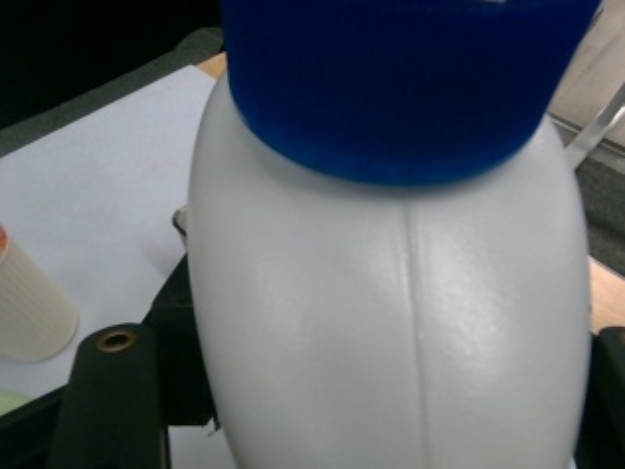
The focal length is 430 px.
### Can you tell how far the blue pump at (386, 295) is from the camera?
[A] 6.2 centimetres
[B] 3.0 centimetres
A

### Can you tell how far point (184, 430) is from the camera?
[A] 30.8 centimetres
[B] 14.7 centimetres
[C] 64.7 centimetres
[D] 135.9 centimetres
A

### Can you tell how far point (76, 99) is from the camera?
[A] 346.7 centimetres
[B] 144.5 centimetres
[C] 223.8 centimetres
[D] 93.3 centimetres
B

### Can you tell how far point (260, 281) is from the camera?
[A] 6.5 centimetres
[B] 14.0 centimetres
A

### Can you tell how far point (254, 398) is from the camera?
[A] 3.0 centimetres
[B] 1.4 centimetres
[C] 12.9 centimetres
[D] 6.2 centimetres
D

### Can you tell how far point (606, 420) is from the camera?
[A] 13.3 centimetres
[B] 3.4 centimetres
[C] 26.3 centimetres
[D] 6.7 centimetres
D

